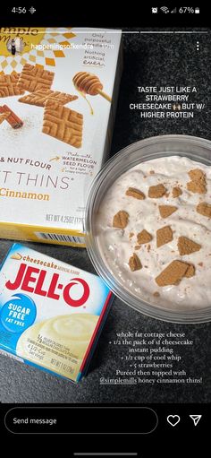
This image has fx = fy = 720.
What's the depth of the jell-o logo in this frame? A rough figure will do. 609 mm.
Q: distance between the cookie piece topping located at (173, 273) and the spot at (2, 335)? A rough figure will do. 150 mm.
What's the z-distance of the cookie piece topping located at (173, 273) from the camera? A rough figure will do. 591 mm.
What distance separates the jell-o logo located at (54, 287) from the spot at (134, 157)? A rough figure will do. 136 mm.
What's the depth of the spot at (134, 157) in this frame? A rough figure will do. 642 mm.
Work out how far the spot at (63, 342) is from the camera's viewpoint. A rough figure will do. 596 mm.
